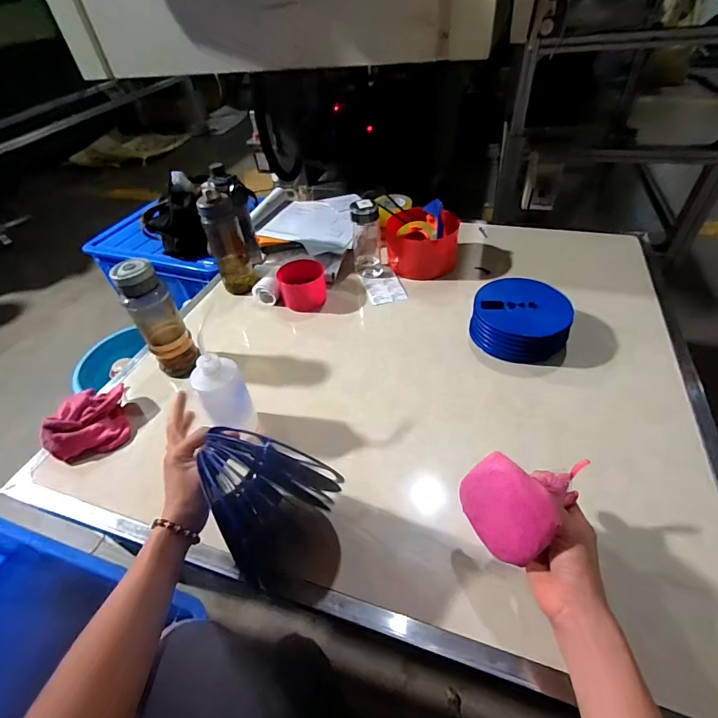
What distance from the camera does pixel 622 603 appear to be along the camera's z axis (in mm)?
470

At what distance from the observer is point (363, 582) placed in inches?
19.70

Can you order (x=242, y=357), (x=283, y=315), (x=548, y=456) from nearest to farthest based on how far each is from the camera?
(x=548, y=456) → (x=242, y=357) → (x=283, y=315)

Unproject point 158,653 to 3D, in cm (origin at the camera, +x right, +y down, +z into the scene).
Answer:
(-21.0, 30.9, 41.1)

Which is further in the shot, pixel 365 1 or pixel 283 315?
pixel 365 1

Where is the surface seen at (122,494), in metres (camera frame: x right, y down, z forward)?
(-0.386, 0.221, 0.638)

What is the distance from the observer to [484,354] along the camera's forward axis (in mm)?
747

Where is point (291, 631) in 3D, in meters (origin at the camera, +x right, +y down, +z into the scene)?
(-0.147, 0.597, 0.859)

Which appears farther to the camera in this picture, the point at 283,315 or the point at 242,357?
the point at 283,315

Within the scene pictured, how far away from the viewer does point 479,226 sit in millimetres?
1119

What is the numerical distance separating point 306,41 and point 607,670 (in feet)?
5.047

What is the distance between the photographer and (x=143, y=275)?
2.116 feet

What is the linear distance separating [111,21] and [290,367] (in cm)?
136.0

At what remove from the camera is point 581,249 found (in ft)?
3.170

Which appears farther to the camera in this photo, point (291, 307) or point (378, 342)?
point (291, 307)

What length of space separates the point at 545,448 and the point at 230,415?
491 mm

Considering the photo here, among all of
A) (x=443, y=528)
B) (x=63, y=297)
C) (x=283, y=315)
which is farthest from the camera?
(x=63, y=297)

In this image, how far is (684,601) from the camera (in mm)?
447

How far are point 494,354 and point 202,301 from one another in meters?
0.678

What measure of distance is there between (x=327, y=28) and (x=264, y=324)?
0.951 metres

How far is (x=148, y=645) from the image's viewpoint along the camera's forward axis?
0.384 m

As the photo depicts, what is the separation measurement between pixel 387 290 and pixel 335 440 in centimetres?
42.1

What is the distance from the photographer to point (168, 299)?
2.291 feet
